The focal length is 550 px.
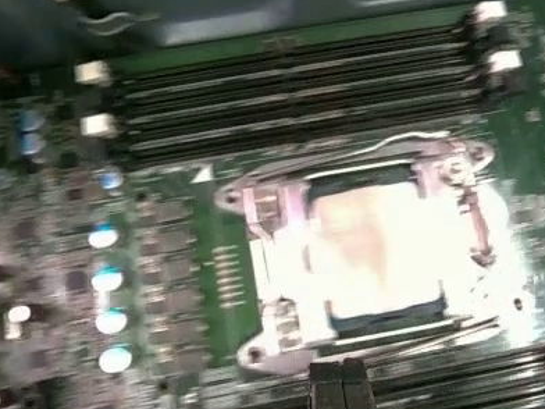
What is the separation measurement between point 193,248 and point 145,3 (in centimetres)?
8.8

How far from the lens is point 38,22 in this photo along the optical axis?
7.38 inches

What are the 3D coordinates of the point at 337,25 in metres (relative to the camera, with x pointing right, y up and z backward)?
(0.026, 0.071, -0.213)

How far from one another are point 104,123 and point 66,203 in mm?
36

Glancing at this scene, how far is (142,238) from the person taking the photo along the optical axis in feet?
0.66

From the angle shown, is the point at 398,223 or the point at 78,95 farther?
the point at 78,95

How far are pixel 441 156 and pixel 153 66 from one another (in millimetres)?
114

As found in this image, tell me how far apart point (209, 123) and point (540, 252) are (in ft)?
0.43

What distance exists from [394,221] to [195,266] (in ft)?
0.23

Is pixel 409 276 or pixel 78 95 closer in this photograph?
pixel 409 276

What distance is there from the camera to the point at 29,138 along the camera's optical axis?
20.1 centimetres

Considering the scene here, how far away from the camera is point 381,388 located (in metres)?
0.19

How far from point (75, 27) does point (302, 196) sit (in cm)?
10.0

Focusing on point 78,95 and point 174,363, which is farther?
point 78,95

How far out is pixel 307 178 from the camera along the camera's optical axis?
19.9 centimetres

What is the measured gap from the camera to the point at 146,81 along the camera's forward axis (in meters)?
0.21

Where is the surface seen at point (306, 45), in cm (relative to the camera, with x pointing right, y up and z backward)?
(1.3, 6.2, -21.2)

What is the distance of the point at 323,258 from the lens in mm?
192

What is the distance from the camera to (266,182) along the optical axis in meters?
0.20

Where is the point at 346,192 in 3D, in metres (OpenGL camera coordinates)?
(0.027, 0.004, -0.195)

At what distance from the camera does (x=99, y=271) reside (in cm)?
19.3
